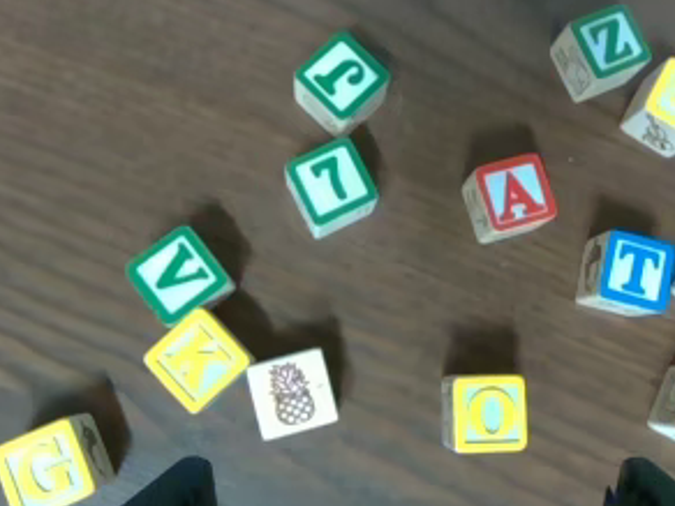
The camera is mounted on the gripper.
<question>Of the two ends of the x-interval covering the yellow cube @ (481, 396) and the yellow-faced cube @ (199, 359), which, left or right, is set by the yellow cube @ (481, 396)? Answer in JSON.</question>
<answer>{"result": "right"}</answer>
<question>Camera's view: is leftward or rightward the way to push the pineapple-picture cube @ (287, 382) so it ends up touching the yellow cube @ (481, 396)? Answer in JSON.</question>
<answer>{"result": "rightward"}</answer>
